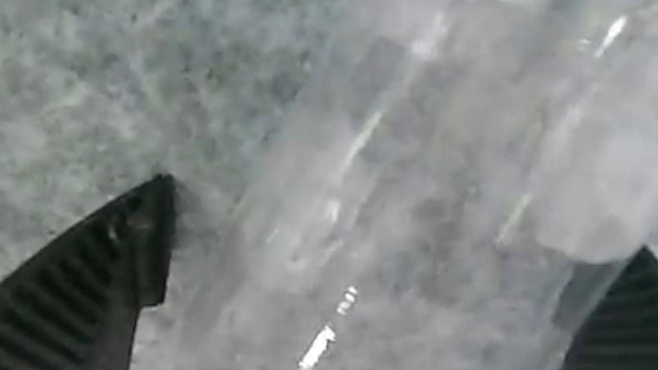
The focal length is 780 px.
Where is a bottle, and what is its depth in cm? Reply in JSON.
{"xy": [555, 33], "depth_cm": 10.4}
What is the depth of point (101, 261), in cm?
10.2
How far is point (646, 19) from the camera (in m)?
0.104
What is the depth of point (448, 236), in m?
0.113
